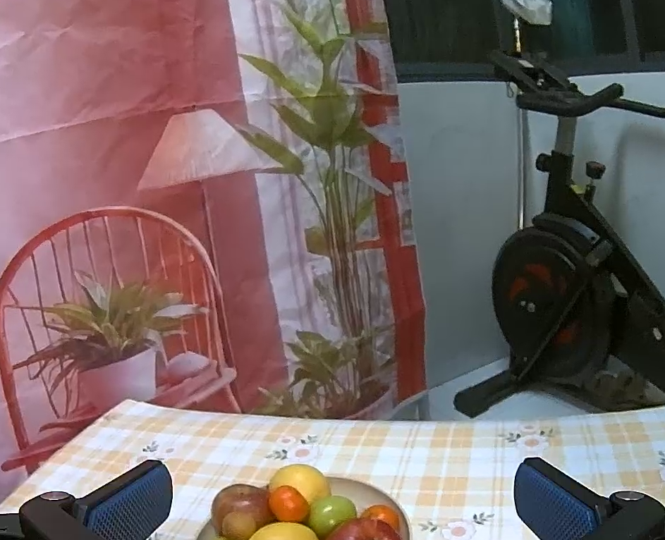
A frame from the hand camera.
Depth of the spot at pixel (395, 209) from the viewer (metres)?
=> Roughly 1.18 m from the viewpoint.
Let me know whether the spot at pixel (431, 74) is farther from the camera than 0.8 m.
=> Yes
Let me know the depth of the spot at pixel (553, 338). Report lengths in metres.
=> Roughly 1.45 m from the viewpoint.
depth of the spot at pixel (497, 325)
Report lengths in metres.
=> Around 1.78 m.
